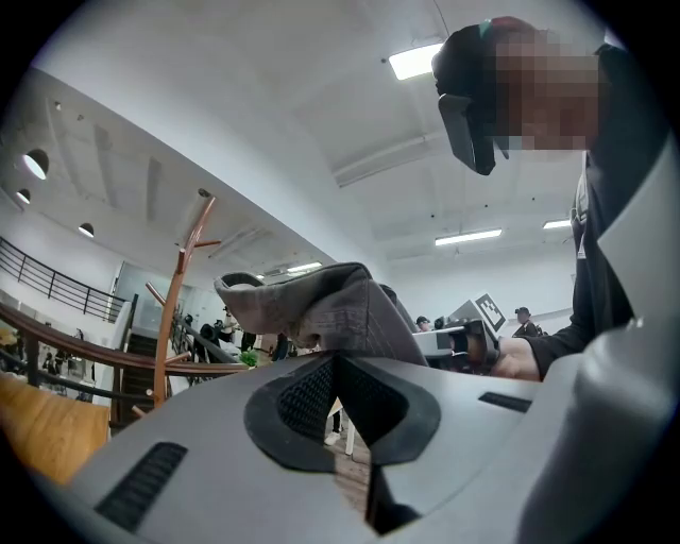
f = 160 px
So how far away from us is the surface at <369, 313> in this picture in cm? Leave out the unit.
9.0

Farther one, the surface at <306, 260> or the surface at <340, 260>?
surface at <306, 260>

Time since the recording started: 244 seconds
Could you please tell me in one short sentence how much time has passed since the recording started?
244 seconds have passed since the recording started.

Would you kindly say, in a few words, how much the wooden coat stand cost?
Can't tell from the photo

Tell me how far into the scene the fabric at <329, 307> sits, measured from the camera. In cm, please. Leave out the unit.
9.5

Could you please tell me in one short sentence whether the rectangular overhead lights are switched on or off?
The rectangular overhead lights are switched on.

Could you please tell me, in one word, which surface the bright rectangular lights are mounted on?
Ceiling

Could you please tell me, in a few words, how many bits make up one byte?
Eight bits

